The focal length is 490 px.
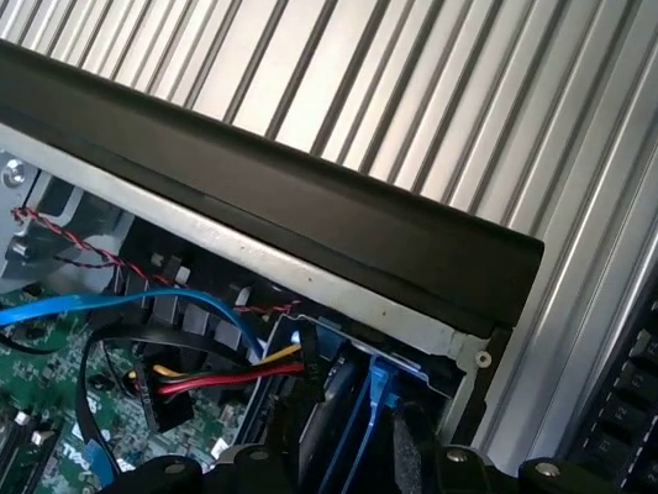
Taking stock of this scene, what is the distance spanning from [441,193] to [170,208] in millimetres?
204

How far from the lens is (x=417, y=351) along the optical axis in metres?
0.175

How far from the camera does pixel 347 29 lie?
366 mm

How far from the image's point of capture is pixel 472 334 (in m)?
0.156

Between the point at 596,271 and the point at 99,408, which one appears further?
the point at 99,408

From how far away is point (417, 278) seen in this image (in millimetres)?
160

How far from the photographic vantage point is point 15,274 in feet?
0.960

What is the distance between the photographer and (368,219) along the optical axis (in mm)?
167

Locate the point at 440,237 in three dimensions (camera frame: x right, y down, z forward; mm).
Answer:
(36, -3, 161)

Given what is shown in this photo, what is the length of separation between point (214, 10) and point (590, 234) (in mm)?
334

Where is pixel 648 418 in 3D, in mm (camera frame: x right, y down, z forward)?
(167, 90, 262)

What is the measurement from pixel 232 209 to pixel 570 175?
238 millimetres

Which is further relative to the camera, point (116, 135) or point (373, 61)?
point (373, 61)

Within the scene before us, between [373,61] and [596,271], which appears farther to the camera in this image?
[373,61]

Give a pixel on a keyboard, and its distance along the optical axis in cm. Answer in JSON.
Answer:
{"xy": [654, 388], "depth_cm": 26.2}

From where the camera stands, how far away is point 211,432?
12.83 inches

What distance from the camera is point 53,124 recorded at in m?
0.203

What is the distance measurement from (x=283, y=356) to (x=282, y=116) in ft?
0.813
